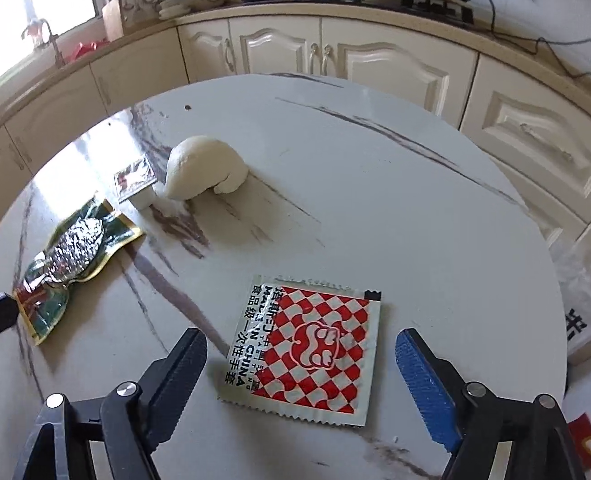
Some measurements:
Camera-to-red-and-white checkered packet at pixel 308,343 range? Estimated at 11.7 centimeters.
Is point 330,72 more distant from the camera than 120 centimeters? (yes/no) No
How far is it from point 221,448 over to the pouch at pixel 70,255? Best guess: 16.4 centimeters.
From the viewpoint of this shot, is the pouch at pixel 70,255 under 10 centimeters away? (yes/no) No
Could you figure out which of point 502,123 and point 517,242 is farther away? Farther: point 502,123
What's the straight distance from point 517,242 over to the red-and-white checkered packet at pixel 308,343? Best guess: 15.7 centimeters.
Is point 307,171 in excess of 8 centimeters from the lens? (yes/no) Yes
